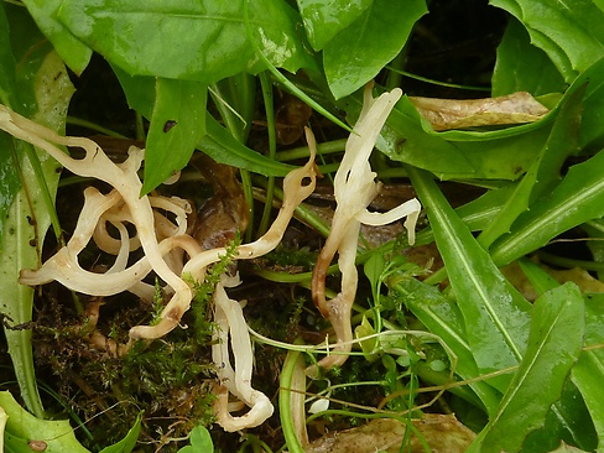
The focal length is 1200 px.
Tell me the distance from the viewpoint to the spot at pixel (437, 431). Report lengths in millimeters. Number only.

284

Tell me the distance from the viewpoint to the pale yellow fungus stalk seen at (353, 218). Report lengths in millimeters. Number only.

282

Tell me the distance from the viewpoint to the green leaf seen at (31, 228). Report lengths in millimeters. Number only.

288

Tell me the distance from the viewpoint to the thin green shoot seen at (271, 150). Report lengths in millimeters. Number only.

293

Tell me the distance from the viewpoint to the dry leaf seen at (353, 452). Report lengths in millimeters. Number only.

288

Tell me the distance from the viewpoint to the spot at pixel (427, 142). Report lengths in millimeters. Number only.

284

